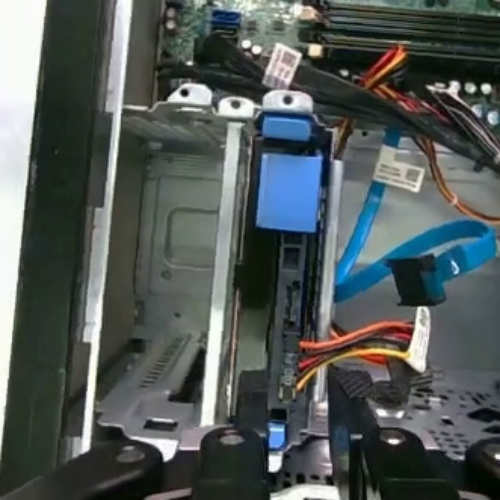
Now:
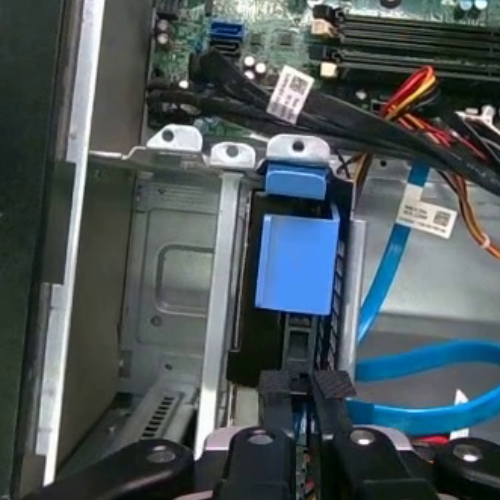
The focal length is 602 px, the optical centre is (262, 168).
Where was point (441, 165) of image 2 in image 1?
[411, 128]
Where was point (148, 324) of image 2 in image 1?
[159, 277]
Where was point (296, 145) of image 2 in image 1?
[286, 99]
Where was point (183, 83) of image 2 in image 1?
[189, 63]
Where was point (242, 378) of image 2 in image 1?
[246, 294]
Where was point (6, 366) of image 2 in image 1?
[61, 270]
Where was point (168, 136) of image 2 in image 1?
[184, 93]
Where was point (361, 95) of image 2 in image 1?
[344, 73]
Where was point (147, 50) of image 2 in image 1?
[156, 36]
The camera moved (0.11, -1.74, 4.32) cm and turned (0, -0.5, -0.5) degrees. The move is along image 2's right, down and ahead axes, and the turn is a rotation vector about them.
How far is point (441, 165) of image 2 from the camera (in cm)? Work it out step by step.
In image 1: (411, 128)
Lens distortion: small
Corrected for the turn = (411, 128) rotated by (0, 0.5, 0.5) degrees = (417, 129)
Parallax in y = 129 - 165 = -36 px
Pixels from centre = 129 - 168 = -39 px
Depth = (focal length · move down - pixels from centre · move ahead) / parallax = (602 · (-1.74) - (-39) · 4.32) / (-36) = (-1047.48 - (-168.48)) / (-36) = -879 / (-36) = 24.4 cm
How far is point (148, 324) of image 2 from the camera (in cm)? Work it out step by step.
In image 1: (159, 277)
Lens distortion: small
Corrected for the turn = (159, 277) rotated by (0, 0.5, 0.5) degrees = (163, 276)
Parallax in y = 276 - 324 = -48 px
Pixels from centre = 276 - 168 = 108 px
Depth = (focal length · move down - pixels from centre · move ahead) / parallax = (602 · (-1.74) - 108 · 4.32) / (-48) = (-1047.48 - 466.56) / (-48) = -1514.04 / (-48) = 31.5 cm
